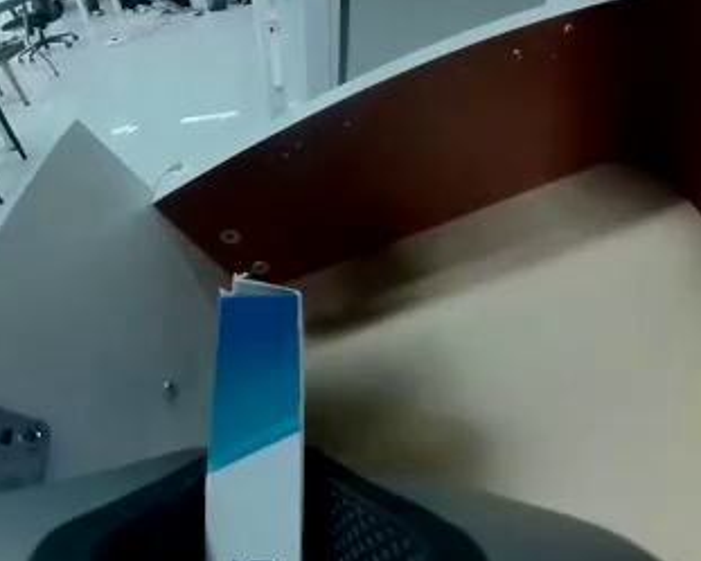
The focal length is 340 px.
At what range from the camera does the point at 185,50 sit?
1742 mm

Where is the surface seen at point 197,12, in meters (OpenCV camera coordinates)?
(-1.324, -2.588, 2.515)

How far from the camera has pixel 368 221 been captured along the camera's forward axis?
17.3 centimetres

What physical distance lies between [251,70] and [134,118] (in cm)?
63.8

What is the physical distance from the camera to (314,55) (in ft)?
1.469

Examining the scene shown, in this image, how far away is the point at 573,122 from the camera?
5.55 inches

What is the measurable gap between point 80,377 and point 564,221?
20.8 centimetres

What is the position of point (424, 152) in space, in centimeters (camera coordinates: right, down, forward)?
(3.3, -5.5, 14.5)

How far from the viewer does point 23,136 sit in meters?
1.135

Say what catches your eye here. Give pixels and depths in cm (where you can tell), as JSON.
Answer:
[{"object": "slim blue-and-white box", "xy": [255, 487], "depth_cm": 7.2}, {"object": "open drawer", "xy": [609, 377]}]

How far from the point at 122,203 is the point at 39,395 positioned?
90mm

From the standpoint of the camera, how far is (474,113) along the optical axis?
0.437 ft

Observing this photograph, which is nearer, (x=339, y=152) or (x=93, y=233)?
(x=93, y=233)

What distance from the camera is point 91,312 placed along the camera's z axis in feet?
0.303

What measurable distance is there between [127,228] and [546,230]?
19.1cm

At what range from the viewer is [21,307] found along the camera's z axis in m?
0.067

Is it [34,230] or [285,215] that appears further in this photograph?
[285,215]

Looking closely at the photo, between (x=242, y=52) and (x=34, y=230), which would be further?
(x=242, y=52)
